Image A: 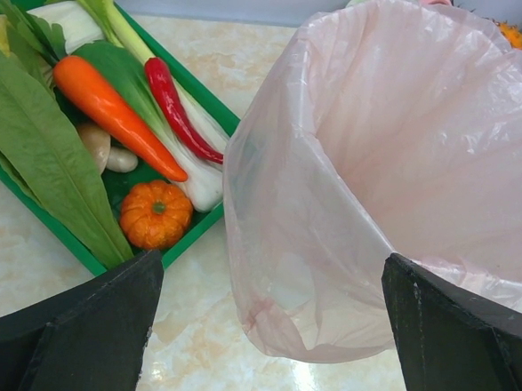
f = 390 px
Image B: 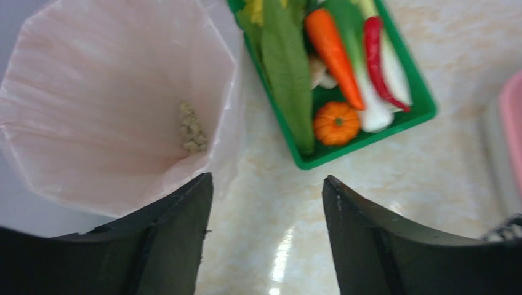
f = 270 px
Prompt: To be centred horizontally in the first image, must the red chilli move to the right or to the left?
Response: right

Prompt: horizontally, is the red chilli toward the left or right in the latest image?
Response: right

